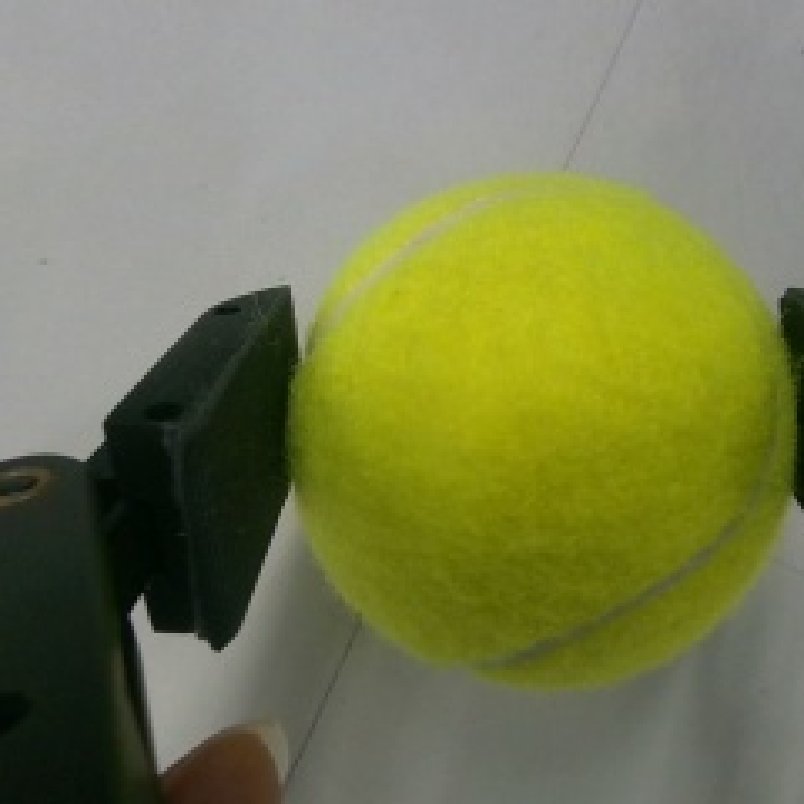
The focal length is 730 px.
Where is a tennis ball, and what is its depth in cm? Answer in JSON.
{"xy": [541, 433], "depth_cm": 6.6}
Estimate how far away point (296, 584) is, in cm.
12.9
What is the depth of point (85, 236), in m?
0.139
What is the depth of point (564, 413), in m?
0.065
